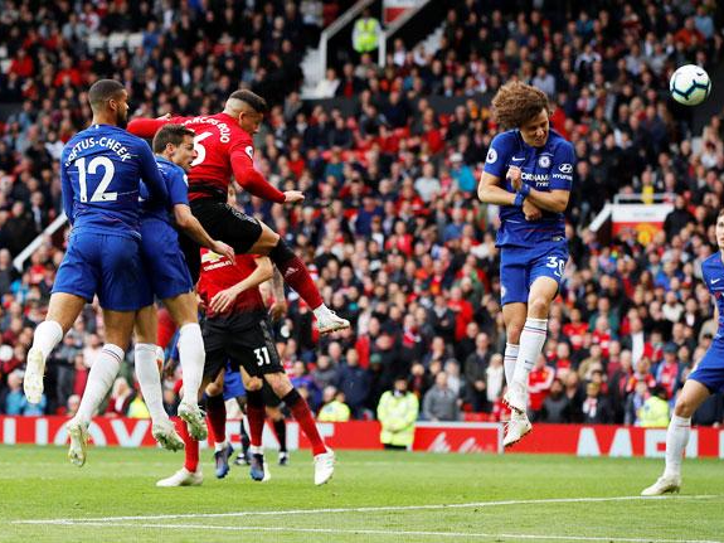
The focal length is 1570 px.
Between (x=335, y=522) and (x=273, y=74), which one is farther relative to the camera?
(x=273, y=74)

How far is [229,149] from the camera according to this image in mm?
12969

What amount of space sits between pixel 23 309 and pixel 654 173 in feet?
38.8

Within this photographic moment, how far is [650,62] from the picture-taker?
30039 millimetres

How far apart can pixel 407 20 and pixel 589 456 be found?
616 inches

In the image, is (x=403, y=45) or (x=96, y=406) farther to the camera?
(x=403, y=45)

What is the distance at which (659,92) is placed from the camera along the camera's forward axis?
96.1ft

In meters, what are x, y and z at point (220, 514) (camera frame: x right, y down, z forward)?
(-0.94, 1.62, 10.47)

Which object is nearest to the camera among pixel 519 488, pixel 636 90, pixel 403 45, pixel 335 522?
pixel 335 522

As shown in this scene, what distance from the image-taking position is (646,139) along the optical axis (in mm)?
28247

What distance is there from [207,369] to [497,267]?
12.7 m

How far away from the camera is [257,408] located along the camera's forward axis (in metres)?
15.2

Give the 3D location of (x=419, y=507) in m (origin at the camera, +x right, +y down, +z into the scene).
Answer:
(0.42, 1.71, 11.37)

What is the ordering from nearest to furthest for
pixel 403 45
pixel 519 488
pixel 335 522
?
pixel 335 522 → pixel 519 488 → pixel 403 45

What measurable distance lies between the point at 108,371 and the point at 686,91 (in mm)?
6459

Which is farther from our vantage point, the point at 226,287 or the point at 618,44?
the point at 618,44

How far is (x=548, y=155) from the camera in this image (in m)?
12.5

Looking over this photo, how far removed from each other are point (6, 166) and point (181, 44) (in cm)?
498

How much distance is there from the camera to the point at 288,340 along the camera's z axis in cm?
2556

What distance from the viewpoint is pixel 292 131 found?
108 feet

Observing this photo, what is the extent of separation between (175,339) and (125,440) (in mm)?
1757

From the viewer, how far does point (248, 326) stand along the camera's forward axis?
46.5 ft

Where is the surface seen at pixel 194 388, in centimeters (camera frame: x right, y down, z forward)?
(-126, 88, 1183)
